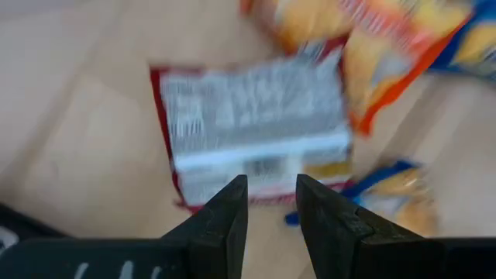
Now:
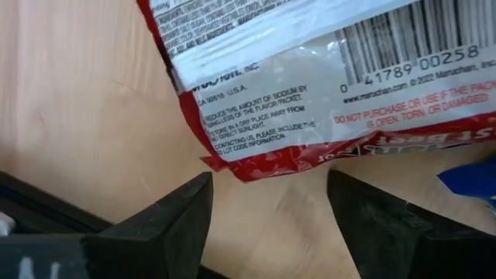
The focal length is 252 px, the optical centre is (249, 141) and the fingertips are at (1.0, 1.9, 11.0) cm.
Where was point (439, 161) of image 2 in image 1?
[274, 211]
